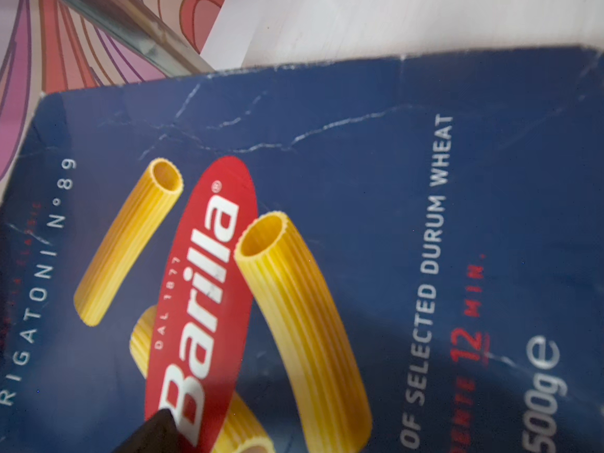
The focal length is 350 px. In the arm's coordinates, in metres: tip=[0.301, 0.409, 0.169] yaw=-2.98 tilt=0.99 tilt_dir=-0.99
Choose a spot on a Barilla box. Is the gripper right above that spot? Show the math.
Barilla box: at (307, 254)
Spot straight below the gripper: (334, 428)
Error right in the image ~ 0.004 m
Error up in the image ~ 0.040 m
Image right, in the arm's axes = (cos(yaw), sin(yaw)) = (cos(-2.98), sin(-2.98)) = (-0.987, -0.161)
Image up, in the arm's axes = (-sin(yaw), cos(yaw)) = (0.161, -0.987)
Move = error right * image right + error up * image up = 0.004 * (-0.987, -0.161) + 0.040 * (0.161, -0.987) = (0.002, -0.040) m
Goal = tip + move = (0.301, 0.409) + (0.002, -0.040) = (0.303, 0.369) m
Length of the move = sqrt(0.002**2 + (-0.040)**2) = 0.040 m
Lined up (within 0.02 m)? 0.040 >= 0.02, so no
